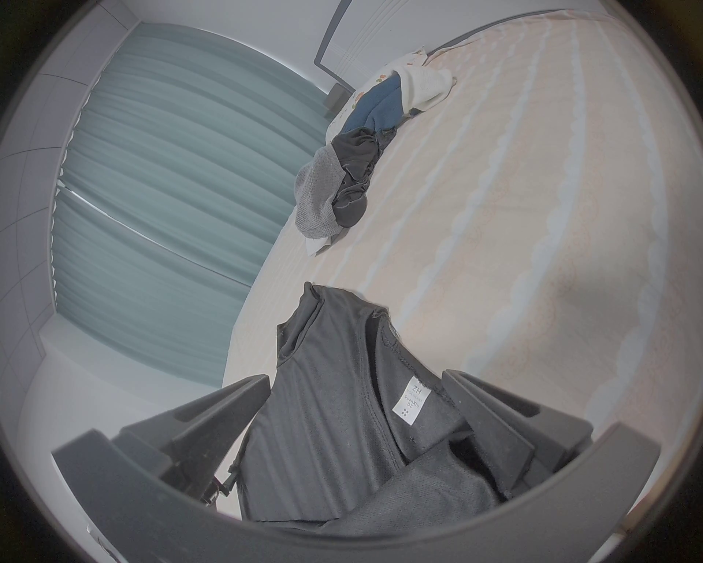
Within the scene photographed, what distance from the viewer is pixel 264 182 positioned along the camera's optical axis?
1268 mm

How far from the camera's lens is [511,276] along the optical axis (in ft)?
0.35

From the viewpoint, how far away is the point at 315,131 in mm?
1249

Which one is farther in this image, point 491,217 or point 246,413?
point 491,217

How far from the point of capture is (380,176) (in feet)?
1.08

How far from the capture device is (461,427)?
89 mm

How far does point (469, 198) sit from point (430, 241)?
2.31 inches

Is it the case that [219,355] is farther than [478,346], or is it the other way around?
[219,355]

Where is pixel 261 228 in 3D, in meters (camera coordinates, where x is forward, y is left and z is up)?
(1.407, 0.724, 0.429)

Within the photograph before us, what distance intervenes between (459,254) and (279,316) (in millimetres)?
425

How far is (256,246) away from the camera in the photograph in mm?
1452

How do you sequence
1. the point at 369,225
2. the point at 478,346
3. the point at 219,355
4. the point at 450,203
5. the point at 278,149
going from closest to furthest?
1. the point at 478,346
2. the point at 450,203
3. the point at 369,225
4. the point at 278,149
5. the point at 219,355

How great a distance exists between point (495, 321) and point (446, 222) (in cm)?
10.6

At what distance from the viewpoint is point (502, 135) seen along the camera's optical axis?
0.456 feet

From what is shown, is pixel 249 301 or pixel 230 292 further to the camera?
pixel 230 292

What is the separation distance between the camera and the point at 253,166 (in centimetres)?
118.3

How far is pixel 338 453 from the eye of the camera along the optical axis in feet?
0.48

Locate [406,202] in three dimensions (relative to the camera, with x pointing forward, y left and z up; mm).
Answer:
(234, -73, 105)

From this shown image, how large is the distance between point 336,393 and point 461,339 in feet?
0.45

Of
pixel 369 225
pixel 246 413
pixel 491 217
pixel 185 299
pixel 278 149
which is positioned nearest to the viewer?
pixel 246 413

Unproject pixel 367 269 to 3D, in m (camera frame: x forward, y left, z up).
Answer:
(0.243, -0.020, 0.016)

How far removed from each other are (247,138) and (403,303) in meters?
1.61

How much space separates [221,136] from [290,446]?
1713mm
